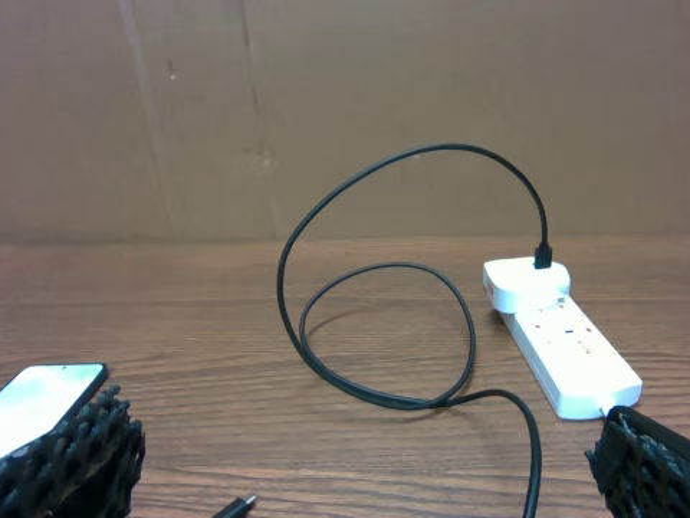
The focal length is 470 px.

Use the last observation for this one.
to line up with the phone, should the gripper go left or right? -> left
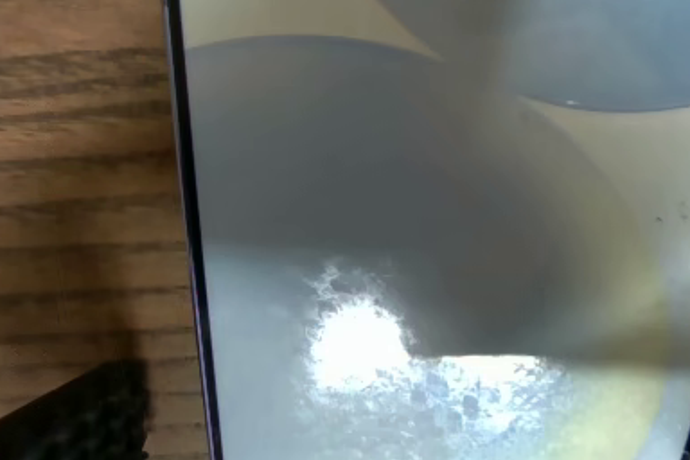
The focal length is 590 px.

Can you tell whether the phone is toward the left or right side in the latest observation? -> right
